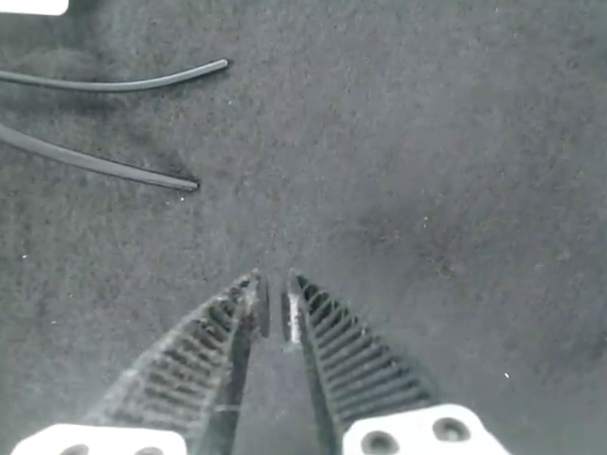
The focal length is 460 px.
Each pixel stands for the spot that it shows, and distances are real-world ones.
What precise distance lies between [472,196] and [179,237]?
0.114 meters

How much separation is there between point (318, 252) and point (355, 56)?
0.241ft

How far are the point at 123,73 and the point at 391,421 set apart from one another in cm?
14.1

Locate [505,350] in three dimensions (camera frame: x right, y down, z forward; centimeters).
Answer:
(8.5, 5.2, 19.2)

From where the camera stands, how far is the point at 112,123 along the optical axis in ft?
0.528

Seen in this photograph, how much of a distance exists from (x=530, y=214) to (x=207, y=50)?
13.9 centimetres

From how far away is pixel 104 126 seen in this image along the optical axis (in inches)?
6.33

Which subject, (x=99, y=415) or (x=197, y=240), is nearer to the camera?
(x=99, y=415)

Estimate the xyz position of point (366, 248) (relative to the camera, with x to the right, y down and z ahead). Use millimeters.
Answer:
(25, 8, 178)

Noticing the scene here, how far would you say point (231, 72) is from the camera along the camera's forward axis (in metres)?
0.162

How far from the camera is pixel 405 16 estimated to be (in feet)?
0.543

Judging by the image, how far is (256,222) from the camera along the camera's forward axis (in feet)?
0.565

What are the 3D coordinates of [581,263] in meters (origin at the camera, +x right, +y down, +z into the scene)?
(0.115, 0.015, 0.189)

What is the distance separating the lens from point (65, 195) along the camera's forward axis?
0.535 feet

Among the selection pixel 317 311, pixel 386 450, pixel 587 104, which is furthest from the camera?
pixel 587 104

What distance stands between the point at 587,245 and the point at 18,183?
21.9cm

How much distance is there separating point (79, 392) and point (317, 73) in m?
0.149

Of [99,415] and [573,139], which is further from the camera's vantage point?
[573,139]

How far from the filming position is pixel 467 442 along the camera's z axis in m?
0.075

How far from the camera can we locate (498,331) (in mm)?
190

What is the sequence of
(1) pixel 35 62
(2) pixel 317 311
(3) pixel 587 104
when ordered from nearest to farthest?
1. (2) pixel 317 311
2. (1) pixel 35 62
3. (3) pixel 587 104

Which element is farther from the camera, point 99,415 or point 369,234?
point 369,234

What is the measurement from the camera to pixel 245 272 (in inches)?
6.87
